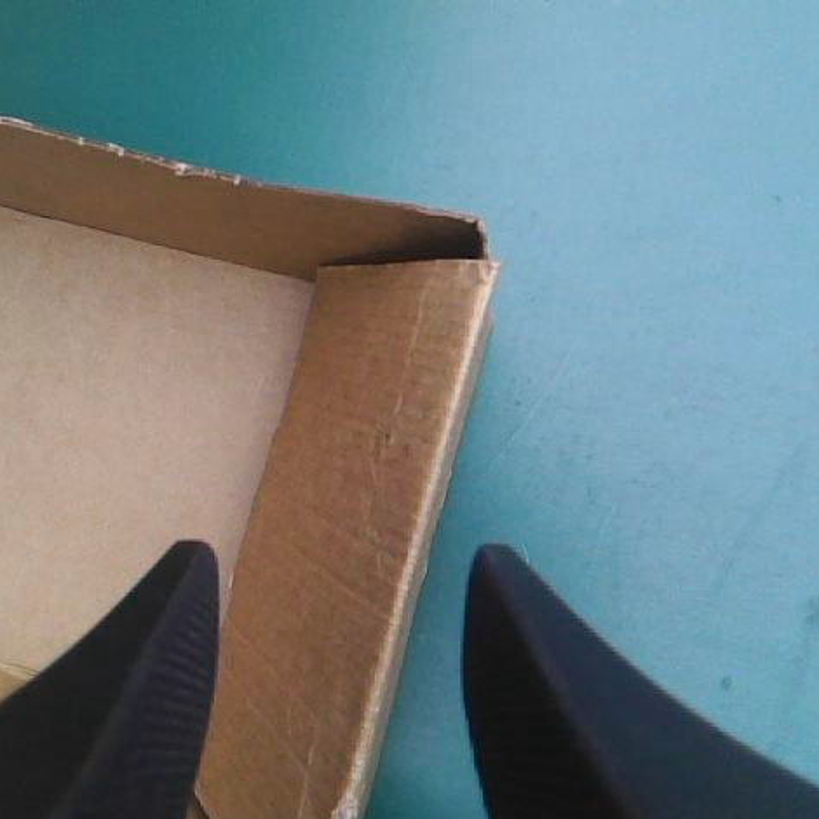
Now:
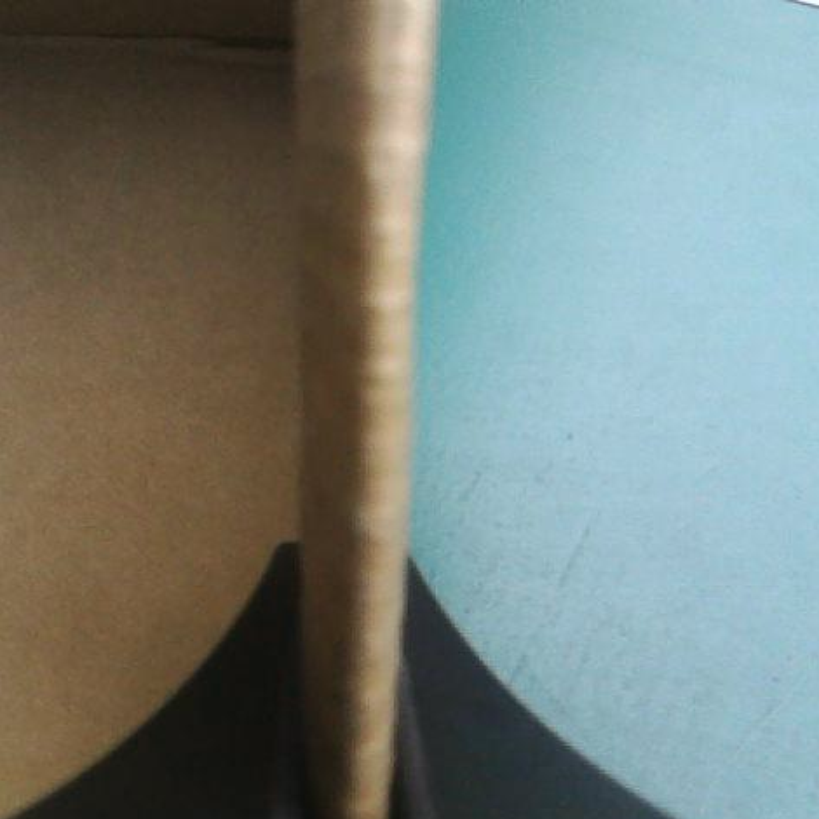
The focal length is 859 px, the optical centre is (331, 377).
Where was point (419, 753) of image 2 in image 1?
on the gripper
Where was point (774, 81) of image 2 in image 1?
out of view
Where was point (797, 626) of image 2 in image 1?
[533, 349]
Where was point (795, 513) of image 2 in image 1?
[528, 236]
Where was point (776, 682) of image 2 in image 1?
[515, 405]
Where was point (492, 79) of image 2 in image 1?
out of view
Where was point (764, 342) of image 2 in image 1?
[489, 60]
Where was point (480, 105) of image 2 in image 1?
out of view
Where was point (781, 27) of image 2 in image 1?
out of view
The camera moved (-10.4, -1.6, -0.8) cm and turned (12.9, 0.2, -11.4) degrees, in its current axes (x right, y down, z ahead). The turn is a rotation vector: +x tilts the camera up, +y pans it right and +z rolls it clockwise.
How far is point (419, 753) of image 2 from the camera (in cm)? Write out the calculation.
Match in image 1: it moves with the camera, so can't triangulate
Depth by eye ~ 7.1 cm
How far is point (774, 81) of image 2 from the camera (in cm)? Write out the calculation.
Match in image 1: out of view, so can't triangulate
Depth by eye ~ 40.6 cm
